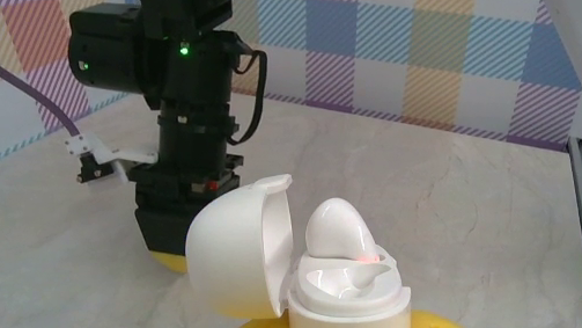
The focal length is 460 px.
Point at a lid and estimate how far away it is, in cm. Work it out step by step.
Position in the image: (238, 237)
Endpoints: (239, 189), (239, 316)
Size in the image = 316 − 189 = 127 px
True size ≈ 2.0 cm
Depth = focal length × true size ÷ size in the image = 460 × 2.0 ÷ 127 = 7.2 cm
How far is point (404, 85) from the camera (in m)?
0.748
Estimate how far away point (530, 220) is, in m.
0.512
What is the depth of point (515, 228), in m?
0.500
